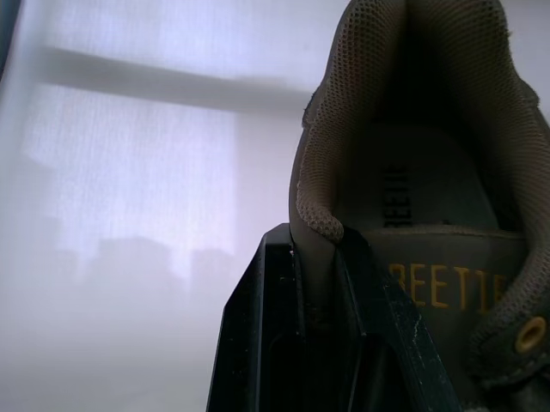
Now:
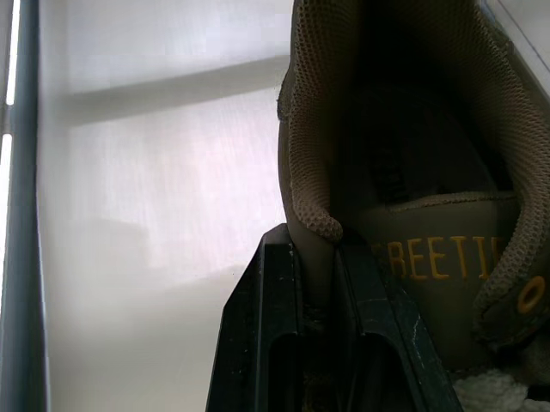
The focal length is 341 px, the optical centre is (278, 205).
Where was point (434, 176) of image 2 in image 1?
moved
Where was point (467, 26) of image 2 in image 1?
on the gripper
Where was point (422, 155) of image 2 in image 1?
moved
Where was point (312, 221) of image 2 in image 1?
moved
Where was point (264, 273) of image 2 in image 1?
on the gripper
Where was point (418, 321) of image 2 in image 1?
on the gripper
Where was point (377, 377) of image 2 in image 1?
on the gripper
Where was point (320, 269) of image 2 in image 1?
on the gripper
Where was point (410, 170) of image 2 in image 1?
moved
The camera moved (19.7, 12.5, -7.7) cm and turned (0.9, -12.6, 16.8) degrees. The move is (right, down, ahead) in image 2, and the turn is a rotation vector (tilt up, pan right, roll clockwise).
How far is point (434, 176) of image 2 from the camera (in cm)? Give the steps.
Same point in image 1: it moved, so can't triangulate
Estimated depth ~ 10.3 cm
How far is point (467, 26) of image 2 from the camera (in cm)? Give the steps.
Same point in image 1: it moves with the camera, so can't triangulate
Estimated depth ~ 7.8 cm
